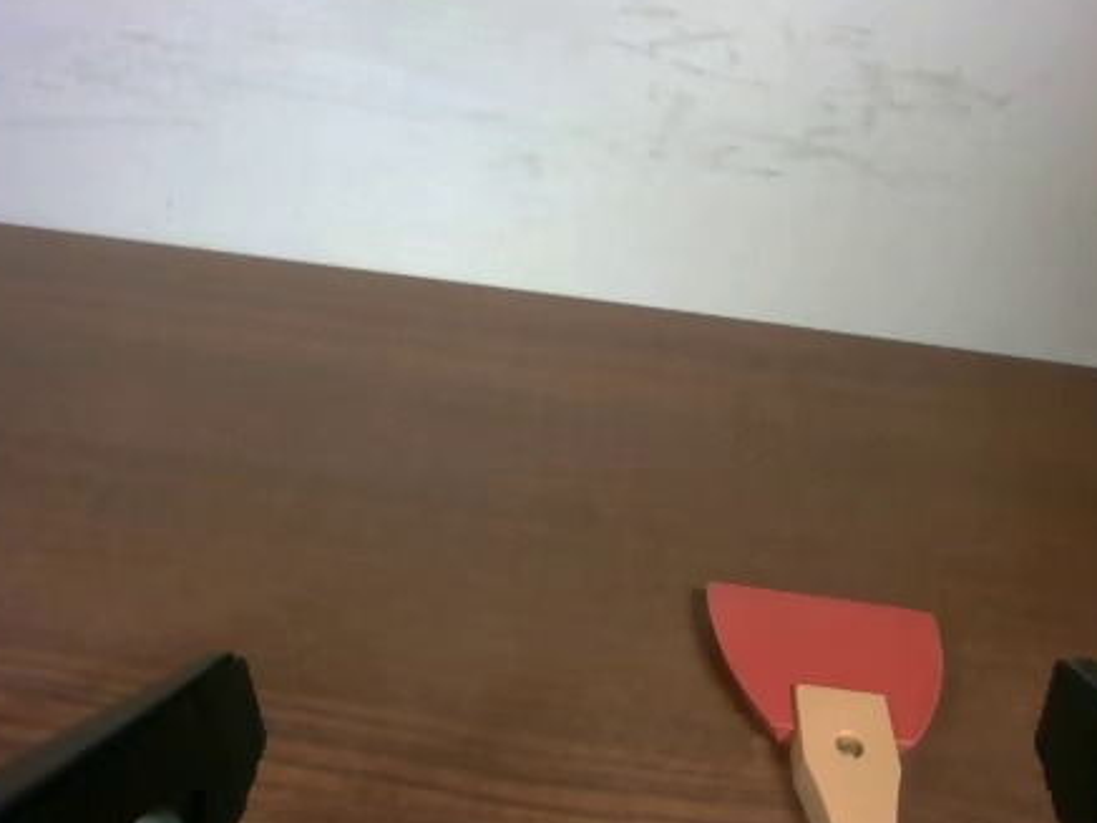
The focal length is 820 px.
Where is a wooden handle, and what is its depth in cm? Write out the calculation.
Location: (846, 758)
Edges: (793, 767), (899, 767)
Size in pixels = 899 − 793 = 106 px
Real size ≈ 3.6 cm
Distance from the camera = focal length × real size ÷ size in pixels = 820 × 3.6 ÷ 106 = 27.8 cm
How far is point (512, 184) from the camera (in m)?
0.590
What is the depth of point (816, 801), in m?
0.268
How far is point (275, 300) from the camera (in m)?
0.564
